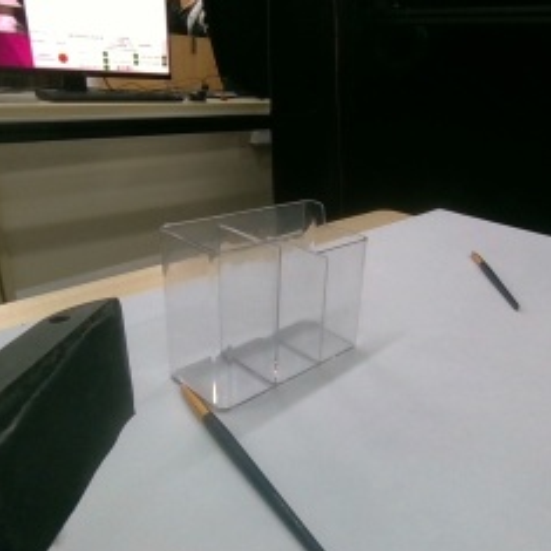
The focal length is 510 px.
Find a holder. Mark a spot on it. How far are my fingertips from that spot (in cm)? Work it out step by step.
Where the fingertips would meet: at (370, 314), depth ≈ 11.4 cm
Holder: at (263, 301), depth ≈ 29.6 cm
Forward = object depth - fingertip depth = 29.6 - 11.4 = 18.2 cm
Right of the fingertips ≈ -4.6 cm
Down from the fingertips ≈ 0.4 cm
Total distance = √(forward² + right² + down²) = √(18.2² + (-4.6)² + 0.4²) = 18.8 cm
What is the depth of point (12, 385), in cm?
6.1
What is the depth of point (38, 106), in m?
1.27
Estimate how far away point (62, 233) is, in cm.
149.6
